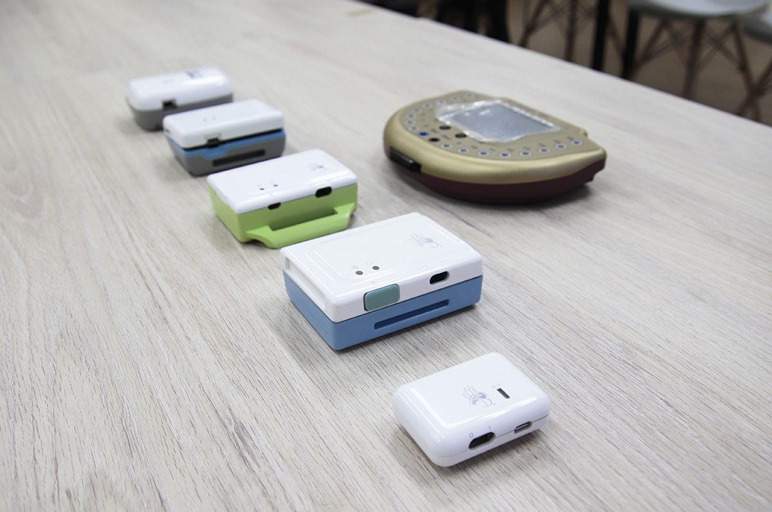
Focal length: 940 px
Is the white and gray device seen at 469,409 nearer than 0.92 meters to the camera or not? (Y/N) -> Y
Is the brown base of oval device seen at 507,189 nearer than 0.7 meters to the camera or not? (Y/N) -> Y
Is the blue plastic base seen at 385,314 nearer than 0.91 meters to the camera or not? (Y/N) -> Y
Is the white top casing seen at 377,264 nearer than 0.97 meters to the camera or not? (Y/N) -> Y
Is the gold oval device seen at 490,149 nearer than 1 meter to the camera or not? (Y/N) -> Y
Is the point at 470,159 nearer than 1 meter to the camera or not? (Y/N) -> Y
